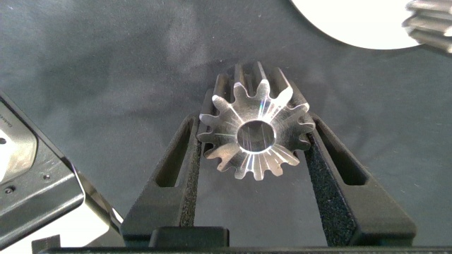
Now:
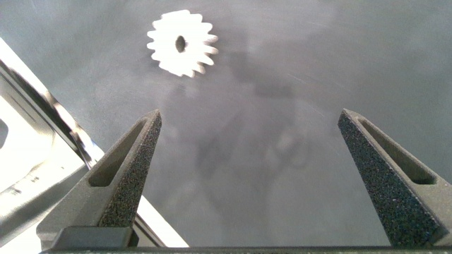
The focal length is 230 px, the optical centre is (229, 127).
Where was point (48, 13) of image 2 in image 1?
[35, 27]
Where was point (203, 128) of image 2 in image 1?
[230, 191]
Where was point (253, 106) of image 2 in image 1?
[298, 180]
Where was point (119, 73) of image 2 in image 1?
[134, 121]
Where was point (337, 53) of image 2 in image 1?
[421, 146]
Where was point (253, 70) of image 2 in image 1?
hidden
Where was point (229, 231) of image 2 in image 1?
out of view
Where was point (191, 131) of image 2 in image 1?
[215, 192]
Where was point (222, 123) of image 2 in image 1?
[254, 190]
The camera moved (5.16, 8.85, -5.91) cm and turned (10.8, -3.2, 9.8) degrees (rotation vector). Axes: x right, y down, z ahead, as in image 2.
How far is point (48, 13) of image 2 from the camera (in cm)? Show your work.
Match in image 1: (35, 27)
Lens distortion: small
With the camera's turn undone = (35, 27) rotated by (-10.8, 3.2, -9.8) degrees = (55, 108)
Shift in y = 108 − 13 = 95 px
Pixels from centre = 108 − 127 = -19 px
Depth = (focal length × move down − pixels from centre × move ahead) / shift = (230 × 8.85 − (-19) × (-5.91)) / 95 = (2035.5 − 112.29) / 95 = 1923.21 / 95 = 20.2 cm
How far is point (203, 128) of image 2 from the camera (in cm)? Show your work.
Match in image 1: (230, 191)
Lens distortion: small
With the camera's turn undone = (230, 191) rotated by (-10.8, 3.2, -9.8) degrees = (259, 239)
Shift in y = 239 − 128 = 111 px
Pixels from centre = 239 − 127 = 112 px
Depth = (focal length × move down − pixels from centre × move ahead) / shift = (230 × 8.85 − 112 × (-5.91)) / 111 = (2035.5 − (-661.92)) / 111 = 2697.42 / 111 = 24.3 cm
